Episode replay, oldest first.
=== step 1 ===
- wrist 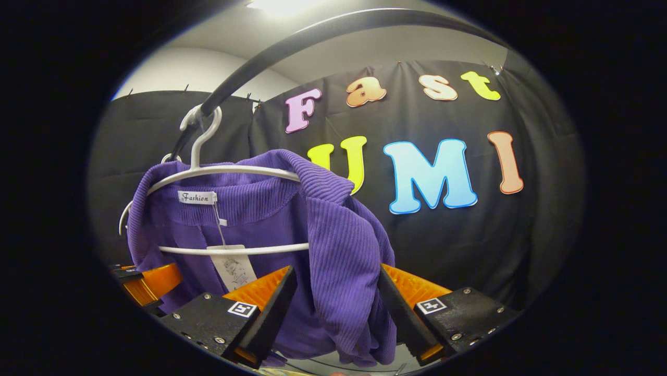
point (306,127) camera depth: 96 cm
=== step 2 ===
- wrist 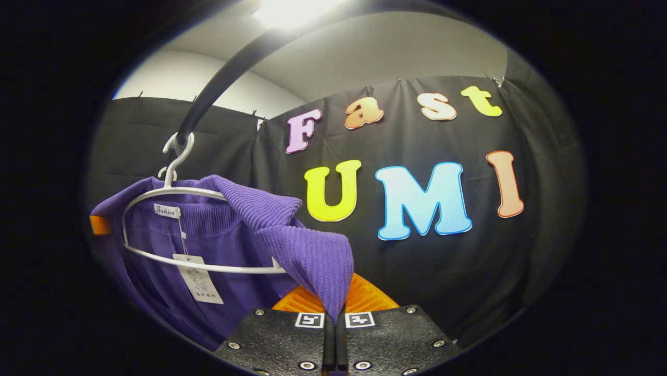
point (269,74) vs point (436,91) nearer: point (436,91)
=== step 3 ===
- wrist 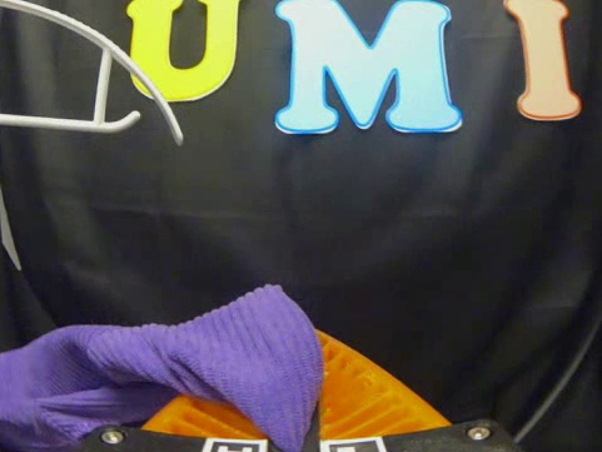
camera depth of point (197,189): 81 cm
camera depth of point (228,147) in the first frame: 99 cm
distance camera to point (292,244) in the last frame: 80 cm
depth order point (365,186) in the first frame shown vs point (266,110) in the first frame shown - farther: point (266,110) in the first frame shown
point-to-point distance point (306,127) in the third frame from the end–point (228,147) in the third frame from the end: 61 cm
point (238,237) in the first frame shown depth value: 17 cm
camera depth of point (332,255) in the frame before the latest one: 11 cm
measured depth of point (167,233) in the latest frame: 84 cm
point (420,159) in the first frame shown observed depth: 63 cm
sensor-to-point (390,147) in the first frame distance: 69 cm
